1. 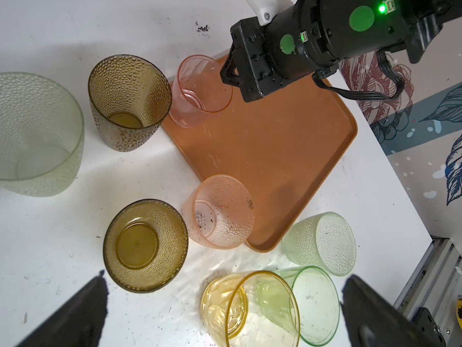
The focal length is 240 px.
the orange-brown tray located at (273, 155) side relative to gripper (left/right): Right.
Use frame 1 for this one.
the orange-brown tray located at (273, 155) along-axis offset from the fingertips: 30.1 cm.
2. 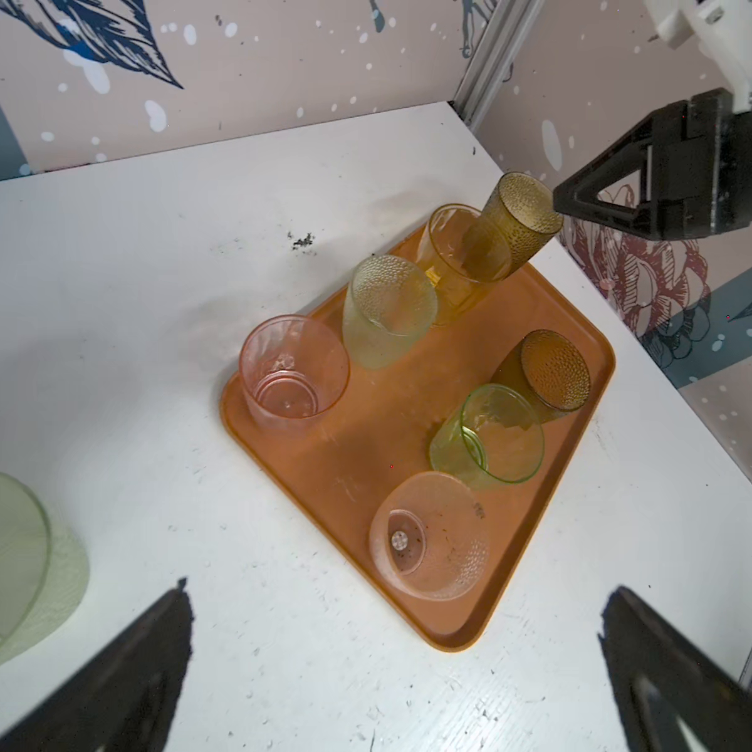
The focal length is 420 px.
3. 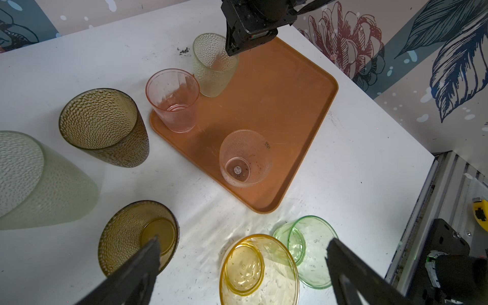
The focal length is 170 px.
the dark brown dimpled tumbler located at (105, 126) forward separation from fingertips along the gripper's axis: 17.5 cm.
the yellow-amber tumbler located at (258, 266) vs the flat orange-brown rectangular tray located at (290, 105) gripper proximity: The yellow-amber tumbler.
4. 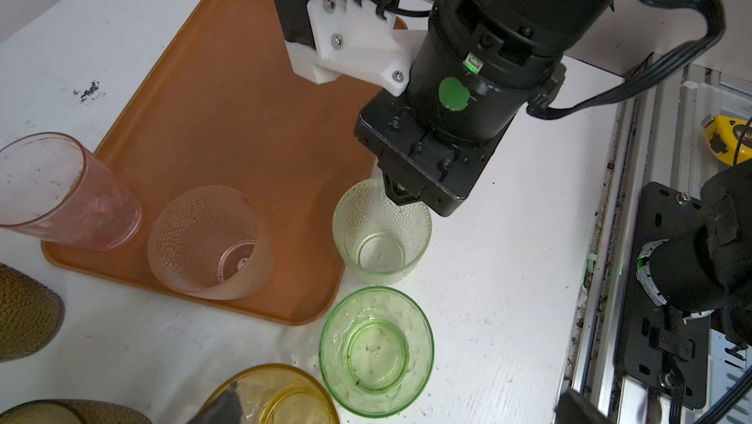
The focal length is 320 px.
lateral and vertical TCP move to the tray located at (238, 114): Left: 17.3 cm / up: 2.5 cm.
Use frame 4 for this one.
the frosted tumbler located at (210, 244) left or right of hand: Left.
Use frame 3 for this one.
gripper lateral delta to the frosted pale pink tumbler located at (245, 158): Right: 0.8 cm.
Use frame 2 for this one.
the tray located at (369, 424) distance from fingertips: 27.8 cm.
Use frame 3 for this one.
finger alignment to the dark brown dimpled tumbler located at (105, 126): Left: 19.5 cm / up: 0.3 cm.
